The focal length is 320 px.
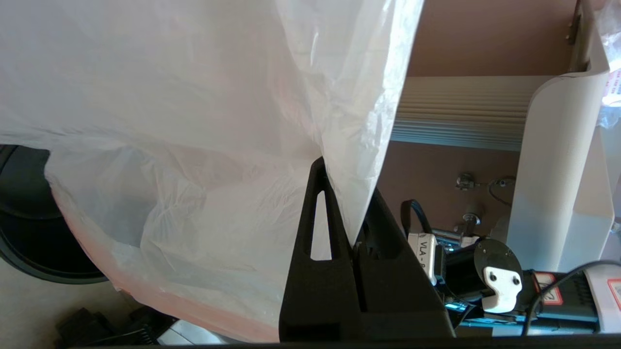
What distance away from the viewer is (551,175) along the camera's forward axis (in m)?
0.40

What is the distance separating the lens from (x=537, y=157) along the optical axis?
0.40 metres

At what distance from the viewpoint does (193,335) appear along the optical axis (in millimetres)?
598

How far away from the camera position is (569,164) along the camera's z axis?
385 mm

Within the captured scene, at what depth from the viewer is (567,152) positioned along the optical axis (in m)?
0.38

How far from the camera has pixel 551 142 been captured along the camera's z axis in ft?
1.26

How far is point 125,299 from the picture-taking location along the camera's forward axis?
2.509 ft

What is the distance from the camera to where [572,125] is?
0.37m
